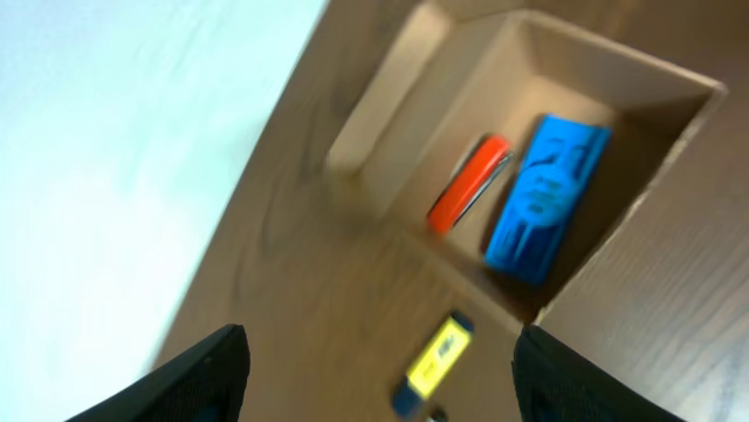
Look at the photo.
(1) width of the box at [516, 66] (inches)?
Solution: roughly 10.7 in
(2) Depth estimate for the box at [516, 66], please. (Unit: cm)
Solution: roughly 31.5 cm
